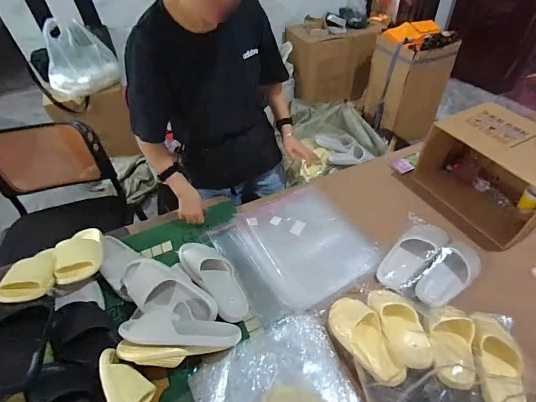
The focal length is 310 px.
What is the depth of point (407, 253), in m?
0.89
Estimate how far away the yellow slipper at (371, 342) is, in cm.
74.5
